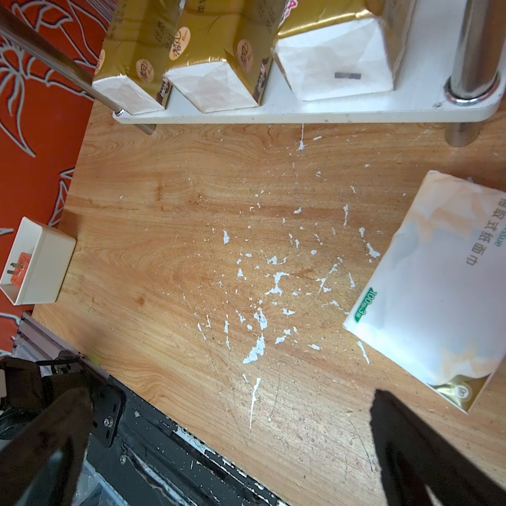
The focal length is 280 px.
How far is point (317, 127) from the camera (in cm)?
34.1
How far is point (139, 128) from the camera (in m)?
0.535
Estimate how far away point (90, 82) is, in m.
0.411
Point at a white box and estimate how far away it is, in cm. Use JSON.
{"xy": [41, 241], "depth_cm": 53.8}
